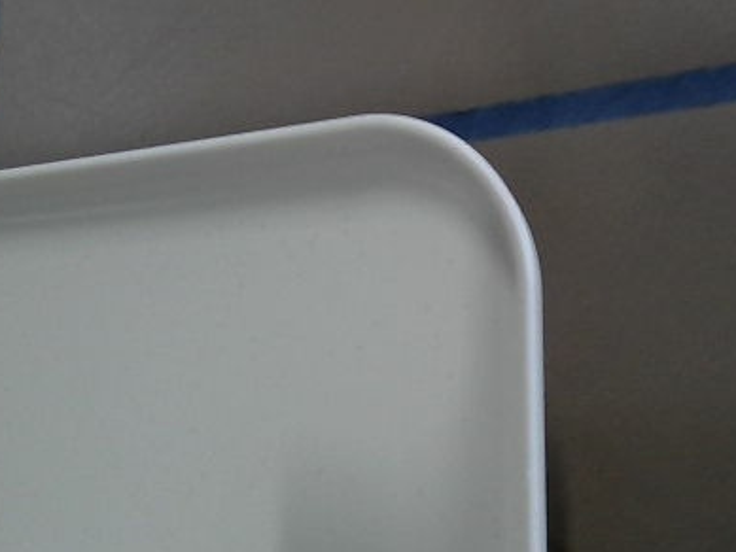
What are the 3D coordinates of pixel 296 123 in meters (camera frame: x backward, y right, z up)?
(-0.278, -0.022, 0.048)

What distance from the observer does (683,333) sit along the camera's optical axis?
0.204 metres

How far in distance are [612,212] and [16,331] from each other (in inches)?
6.47

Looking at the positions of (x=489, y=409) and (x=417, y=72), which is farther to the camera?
(x=417, y=72)

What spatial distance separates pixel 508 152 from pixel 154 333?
0.344ft

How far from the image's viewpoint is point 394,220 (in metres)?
0.208

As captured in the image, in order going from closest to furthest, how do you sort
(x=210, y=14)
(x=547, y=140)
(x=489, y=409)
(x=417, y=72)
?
(x=489, y=409) < (x=547, y=140) < (x=417, y=72) < (x=210, y=14)

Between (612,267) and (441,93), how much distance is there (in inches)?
2.91

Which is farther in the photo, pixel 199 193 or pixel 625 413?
pixel 199 193

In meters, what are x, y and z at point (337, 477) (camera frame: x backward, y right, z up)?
(-0.204, -0.007, -0.047)

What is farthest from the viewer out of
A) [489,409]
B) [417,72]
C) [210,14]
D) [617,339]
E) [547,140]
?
[210,14]

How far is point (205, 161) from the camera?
0.223m

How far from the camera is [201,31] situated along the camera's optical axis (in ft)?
1.010

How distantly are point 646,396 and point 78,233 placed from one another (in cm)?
15.6

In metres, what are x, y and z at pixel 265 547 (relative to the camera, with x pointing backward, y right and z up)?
(-0.209, -0.024, -0.064)

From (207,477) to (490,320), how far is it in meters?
0.081

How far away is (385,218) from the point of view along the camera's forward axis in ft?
0.685

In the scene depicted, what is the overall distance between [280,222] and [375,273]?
2.9 cm

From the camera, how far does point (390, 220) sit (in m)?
0.208

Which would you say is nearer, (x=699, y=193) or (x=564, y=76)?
(x=699, y=193)

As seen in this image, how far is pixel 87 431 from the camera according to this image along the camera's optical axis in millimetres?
236

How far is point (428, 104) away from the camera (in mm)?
254

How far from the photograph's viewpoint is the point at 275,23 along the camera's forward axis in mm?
292
